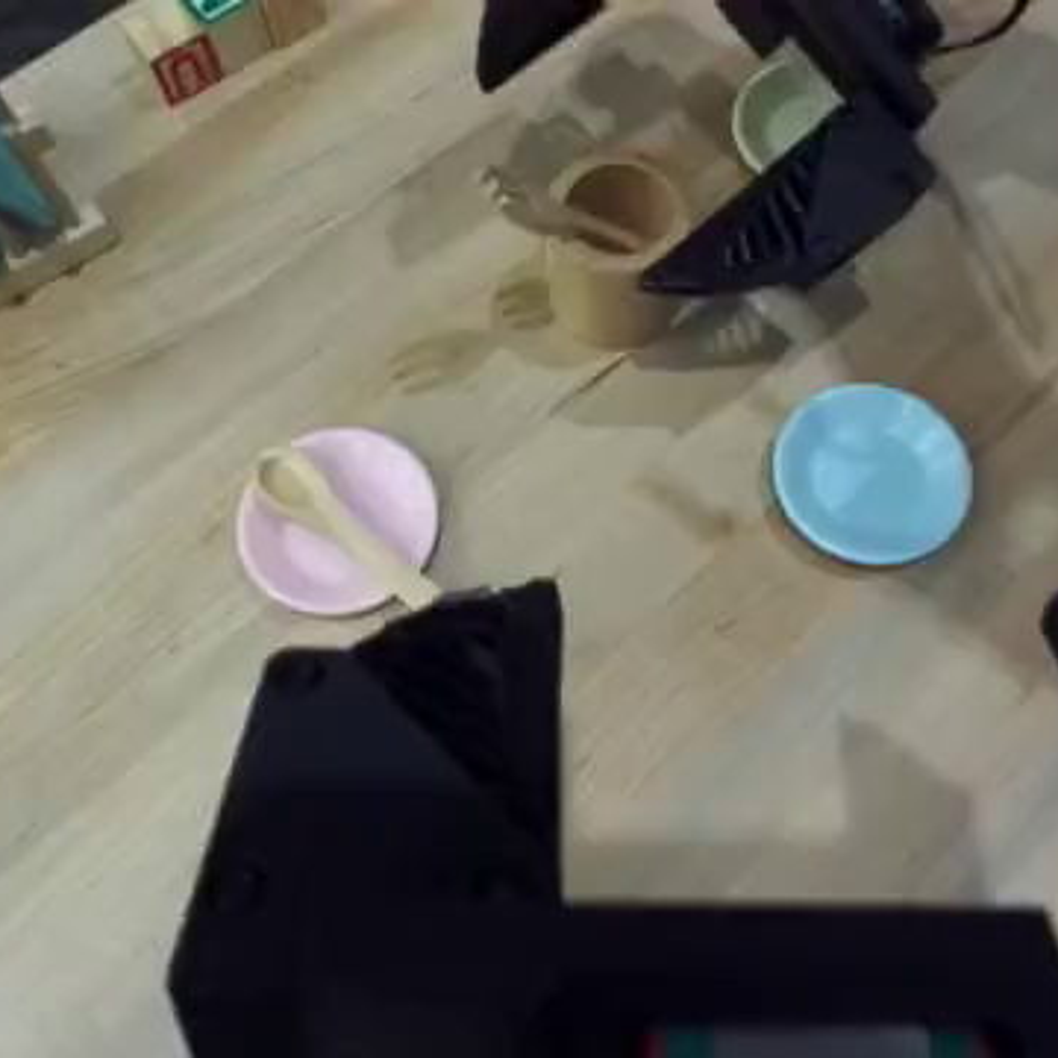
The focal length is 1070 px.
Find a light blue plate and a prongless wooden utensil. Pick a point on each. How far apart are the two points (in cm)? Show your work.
Light blue plate: pixel (871, 451), depth: about 44.0 cm
Prongless wooden utensil: pixel (289, 480), depth: about 42.4 cm
Offset in the image plane: about 23.6 cm
Depth offset = 44.0 - 42.4 = 1.6 cm
Straight-line distance = sqrt(offset in the image plane^2 + depth offset^2) = sqrt(23.6^2 + 1.6^2) = 23.7 cm
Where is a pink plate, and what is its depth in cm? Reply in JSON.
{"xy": [301, 571], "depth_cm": 42.0}
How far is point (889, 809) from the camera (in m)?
0.393
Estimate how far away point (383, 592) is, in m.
0.412
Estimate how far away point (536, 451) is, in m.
0.445
